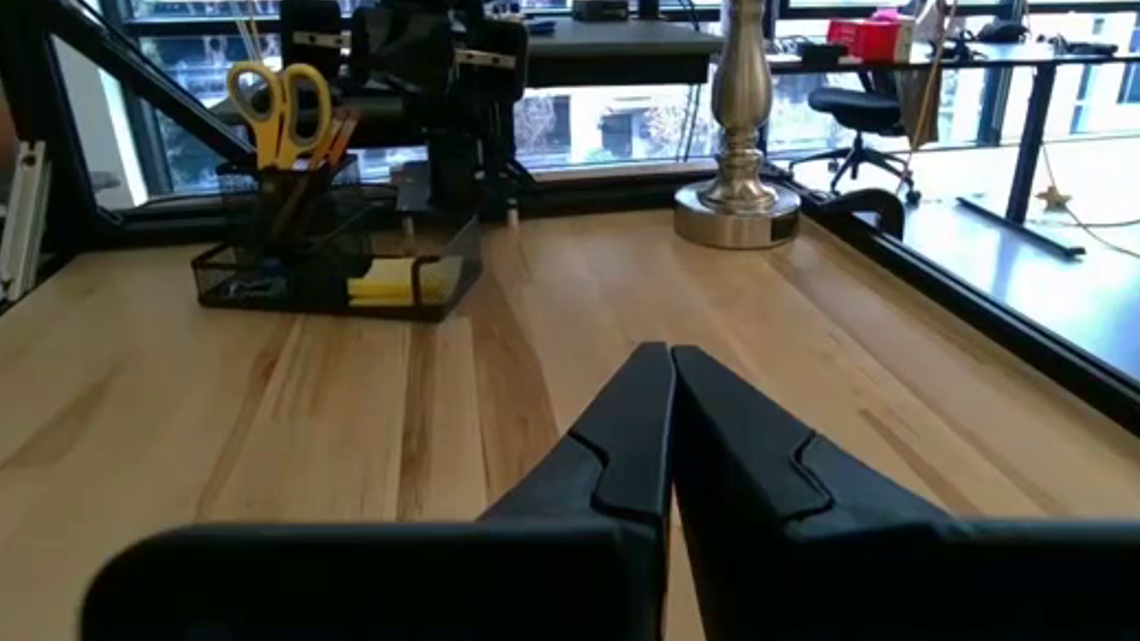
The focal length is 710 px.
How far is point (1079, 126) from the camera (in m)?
4.46
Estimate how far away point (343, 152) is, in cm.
56.8
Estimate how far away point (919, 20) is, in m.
2.60
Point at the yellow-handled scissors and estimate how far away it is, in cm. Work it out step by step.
Position in the image: (280, 143)
Edges: (278, 73), (278, 167)
Size in pixels = 167 - 73 = 94 px
Actual size ≈ 7.5 cm
Depth = focal length × actual size / size in pixels = 710 × 7.5 / 94 = 56.6 cm
